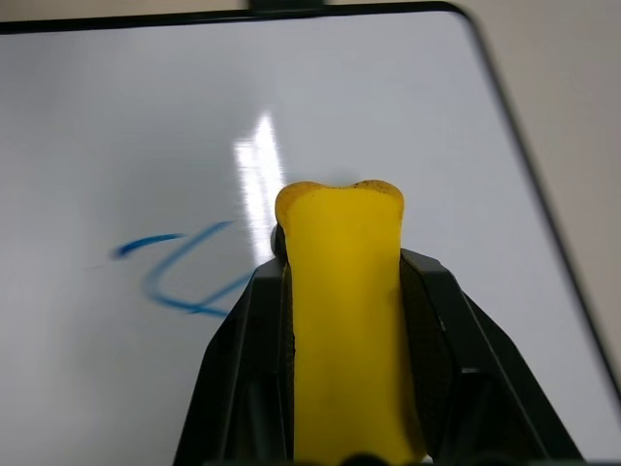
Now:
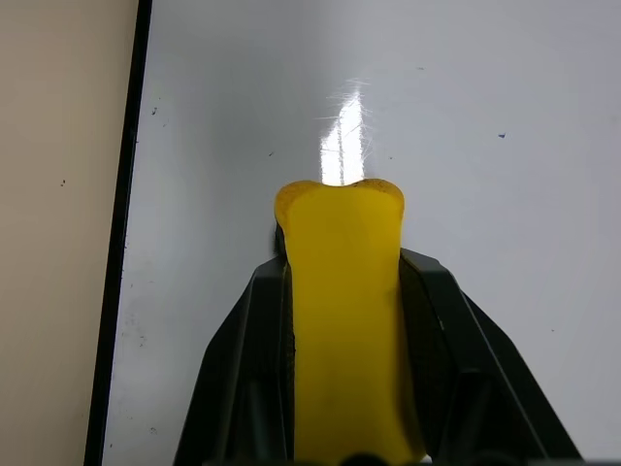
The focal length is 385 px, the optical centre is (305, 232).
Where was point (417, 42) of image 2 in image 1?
[253, 65]
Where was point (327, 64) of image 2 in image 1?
[160, 96]
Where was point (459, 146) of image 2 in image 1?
[305, 163]
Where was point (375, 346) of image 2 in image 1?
moved
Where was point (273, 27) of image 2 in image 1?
[96, 64]
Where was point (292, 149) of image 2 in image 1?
[130, 190]
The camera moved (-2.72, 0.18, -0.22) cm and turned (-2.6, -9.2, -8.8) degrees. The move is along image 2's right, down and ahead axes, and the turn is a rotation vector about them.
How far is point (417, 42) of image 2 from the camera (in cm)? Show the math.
Same point in image 1: (253, 65)
Lens distortion: small
Without the rotation = (253, 65) rotated by (2.6, 9.2, 8.8) degrees = (342, 43)
Parallax in x = 342 - 417 = -75 px
Pixels from centre = 342 - 305 = 37 px
Depth = (focal length × move right - pixels from centre × move ahead) / parallax = (385 × (-2.72) - 37 × (-0.22)) / (-75) = (-1047.2 - (-8.14)) / (-75) = -1039.06 / (-75) = 13.9 cm
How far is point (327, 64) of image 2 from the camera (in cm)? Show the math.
Same point in image 1: (160, 96)
Lens distortion: small
Without the rotation = (160, 96) rotated by (2.6, 9.2, 8.8) degrees = (248, 67)
Parallax in x = 248 - 327 = -79 px
Pixels from centre = 248 - 305 = -57 px
Depth = (focal length × move right - pixels from centre × move ahead) / parallax = (385 × (-2.72) - (-57) × (-0.22)) / (-79) = (-1047.2 - 12.54) / (-79) = -1059.74 / (-79) = 13.4 cm
